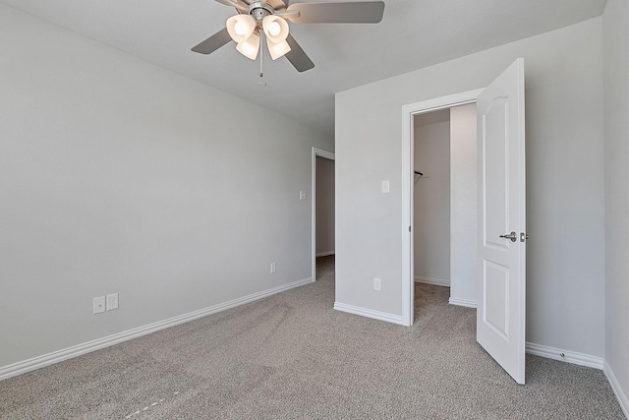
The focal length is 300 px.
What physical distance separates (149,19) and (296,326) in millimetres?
2643

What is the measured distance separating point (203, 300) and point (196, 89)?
2130mm

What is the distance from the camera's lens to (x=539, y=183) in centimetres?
218

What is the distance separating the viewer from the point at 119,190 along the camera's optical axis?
2.43 meters

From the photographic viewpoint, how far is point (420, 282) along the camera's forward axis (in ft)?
14.9

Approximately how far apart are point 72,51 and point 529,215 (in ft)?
11.7

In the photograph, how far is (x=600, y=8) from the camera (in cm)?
192

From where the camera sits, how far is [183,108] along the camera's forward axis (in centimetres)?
290

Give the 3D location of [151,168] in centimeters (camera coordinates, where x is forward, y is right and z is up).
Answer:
(266, -144, 37)

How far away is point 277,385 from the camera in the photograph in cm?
181

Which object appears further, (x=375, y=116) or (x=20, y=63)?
(x=375, y=116)

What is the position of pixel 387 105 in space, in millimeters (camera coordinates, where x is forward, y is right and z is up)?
(2941, 717, 1021)

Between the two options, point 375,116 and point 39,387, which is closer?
point 39,387

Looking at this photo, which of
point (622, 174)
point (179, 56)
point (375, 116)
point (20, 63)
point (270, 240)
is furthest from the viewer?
point (270, 240)

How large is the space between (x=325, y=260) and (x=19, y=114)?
524cm

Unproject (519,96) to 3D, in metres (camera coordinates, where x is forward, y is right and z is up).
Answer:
(1.82, 1.24, 0.68)

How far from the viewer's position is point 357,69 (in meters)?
2.74

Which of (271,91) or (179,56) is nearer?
(179,56)

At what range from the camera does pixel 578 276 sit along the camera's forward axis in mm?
2053

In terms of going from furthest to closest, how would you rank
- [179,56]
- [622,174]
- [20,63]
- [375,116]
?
1. [375,116]
2. [179,56]
3. [20,63]
4. [622,174]

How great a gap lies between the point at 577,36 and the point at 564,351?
2.19 m

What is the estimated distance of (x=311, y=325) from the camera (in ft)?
9.14

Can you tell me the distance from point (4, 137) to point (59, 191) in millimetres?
428
